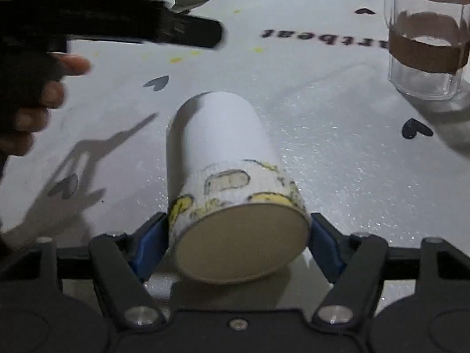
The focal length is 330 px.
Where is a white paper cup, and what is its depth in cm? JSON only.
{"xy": [239, 219], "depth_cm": 10.8}
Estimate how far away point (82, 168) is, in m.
0.26
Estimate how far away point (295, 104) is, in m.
0.27
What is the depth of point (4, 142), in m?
0.16
